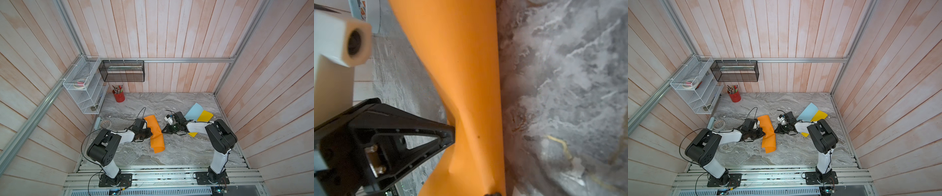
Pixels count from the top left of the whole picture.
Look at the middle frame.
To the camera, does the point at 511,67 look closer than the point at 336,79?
Yes

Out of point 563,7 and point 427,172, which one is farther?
point 427,172

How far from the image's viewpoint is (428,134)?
0.148 m

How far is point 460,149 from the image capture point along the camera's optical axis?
0.141 m

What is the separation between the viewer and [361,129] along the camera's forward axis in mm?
135

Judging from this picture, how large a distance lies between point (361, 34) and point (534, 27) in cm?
12.8

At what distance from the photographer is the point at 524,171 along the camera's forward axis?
103 millimetres

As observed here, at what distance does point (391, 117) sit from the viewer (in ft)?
0.456

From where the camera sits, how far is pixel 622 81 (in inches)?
2.34

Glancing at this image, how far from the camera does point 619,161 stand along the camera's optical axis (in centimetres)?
6.1

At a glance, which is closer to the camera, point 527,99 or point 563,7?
point 563,7

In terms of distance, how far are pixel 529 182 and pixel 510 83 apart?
0.196ft

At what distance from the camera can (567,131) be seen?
0.257ft

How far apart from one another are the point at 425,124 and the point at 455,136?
2.7 centimetres

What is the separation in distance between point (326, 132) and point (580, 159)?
15.2 cm

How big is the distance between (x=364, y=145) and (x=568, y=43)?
14.9 centimetres

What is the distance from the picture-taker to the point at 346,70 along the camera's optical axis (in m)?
0.150

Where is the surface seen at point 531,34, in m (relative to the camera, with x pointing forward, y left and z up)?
(0.093, -0.034, 0.033)

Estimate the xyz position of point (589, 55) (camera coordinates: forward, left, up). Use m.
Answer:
(0.069, -0.052, 0.018)

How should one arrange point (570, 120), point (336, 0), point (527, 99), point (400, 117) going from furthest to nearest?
point (336, 0) > point (400, 117) > point (527, 99) > point (570, 120)

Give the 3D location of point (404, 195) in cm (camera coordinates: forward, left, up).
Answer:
(36.2, 13.4, -18.9)

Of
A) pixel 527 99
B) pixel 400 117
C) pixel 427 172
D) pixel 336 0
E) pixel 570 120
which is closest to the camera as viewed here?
pixel 570 120
